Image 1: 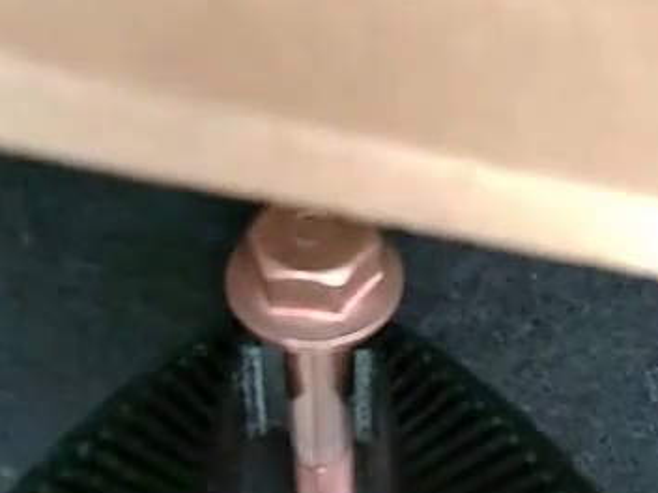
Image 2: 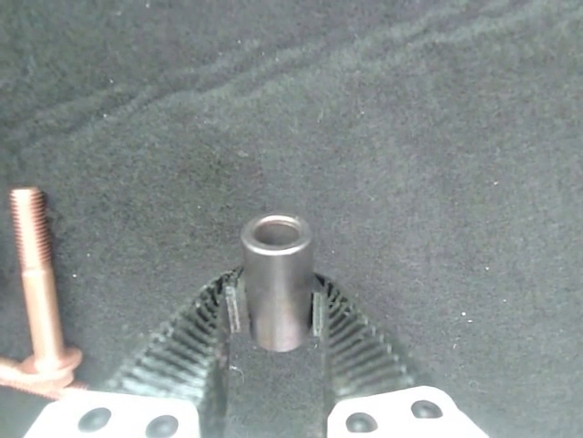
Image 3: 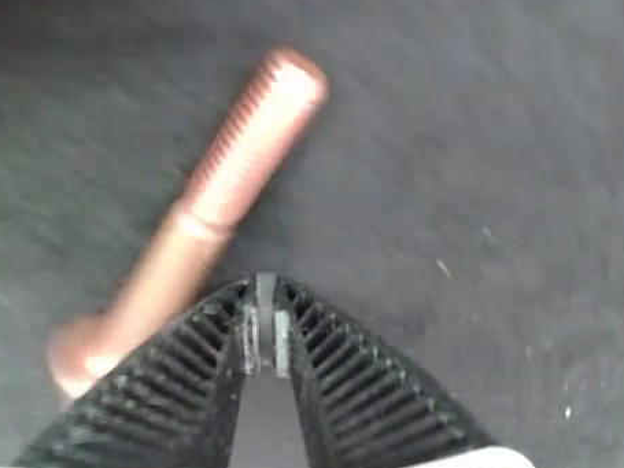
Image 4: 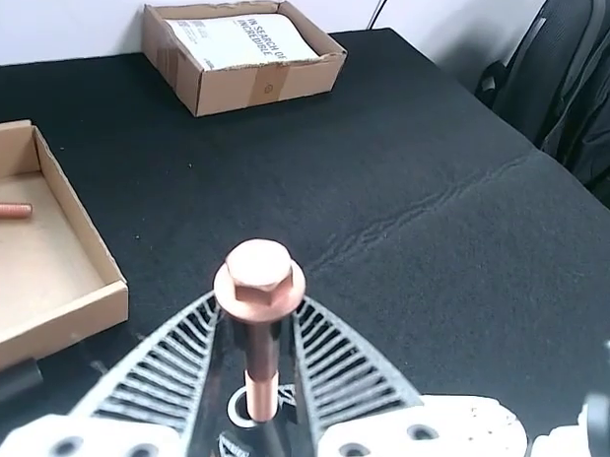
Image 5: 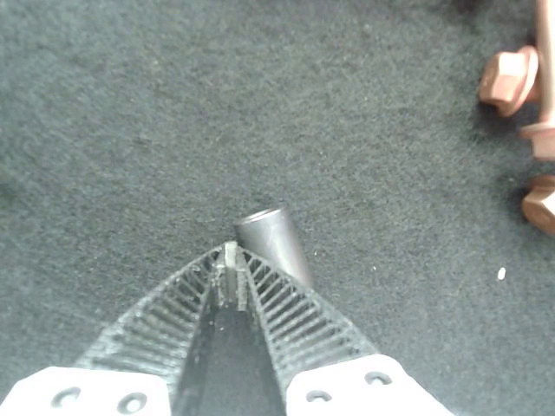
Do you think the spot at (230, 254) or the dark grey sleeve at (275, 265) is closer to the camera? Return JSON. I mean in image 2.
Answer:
{"value": "dark grey sleeve at (275, 265)"}
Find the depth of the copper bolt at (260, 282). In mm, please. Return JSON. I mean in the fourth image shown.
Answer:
{"value_mm": 101}
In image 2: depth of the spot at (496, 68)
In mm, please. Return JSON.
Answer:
{"value_mm": 128}
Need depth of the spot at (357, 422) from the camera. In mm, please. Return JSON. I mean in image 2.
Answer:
{"value_mm": 74}
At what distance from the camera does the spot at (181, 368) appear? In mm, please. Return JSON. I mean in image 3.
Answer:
{"value_mm": 97}
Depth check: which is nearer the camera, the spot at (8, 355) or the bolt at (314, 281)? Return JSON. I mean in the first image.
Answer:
{"value": "bolt at (314, 281)"}
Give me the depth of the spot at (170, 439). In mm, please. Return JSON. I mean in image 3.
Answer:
{"value_mm": 85}
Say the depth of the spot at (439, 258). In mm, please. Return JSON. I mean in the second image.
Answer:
{"value_mm": 149}
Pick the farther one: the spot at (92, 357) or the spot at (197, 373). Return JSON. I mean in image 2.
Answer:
{"value": "spot at (92, 357)"}
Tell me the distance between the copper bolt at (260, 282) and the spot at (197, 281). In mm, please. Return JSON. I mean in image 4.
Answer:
{"value_mm": 222}
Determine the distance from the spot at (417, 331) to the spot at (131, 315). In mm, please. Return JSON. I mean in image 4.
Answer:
{"value_mm": 212}
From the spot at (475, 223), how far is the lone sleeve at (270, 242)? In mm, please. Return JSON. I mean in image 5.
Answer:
{"value_mm": 72}
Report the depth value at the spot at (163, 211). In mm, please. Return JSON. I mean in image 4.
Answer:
{"value_mm": 339}
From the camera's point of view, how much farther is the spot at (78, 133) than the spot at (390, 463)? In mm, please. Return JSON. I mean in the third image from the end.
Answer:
{"value_mm": 39}
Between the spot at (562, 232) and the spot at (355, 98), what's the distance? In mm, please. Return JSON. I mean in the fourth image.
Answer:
{"value_mm": 277}
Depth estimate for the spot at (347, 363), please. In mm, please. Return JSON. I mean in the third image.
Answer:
{"value_mm": 99}
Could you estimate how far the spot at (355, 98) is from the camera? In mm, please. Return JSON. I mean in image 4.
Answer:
{"value_mm": 545}
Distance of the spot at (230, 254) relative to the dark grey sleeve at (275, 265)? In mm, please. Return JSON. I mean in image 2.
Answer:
{"value_mm": 54}
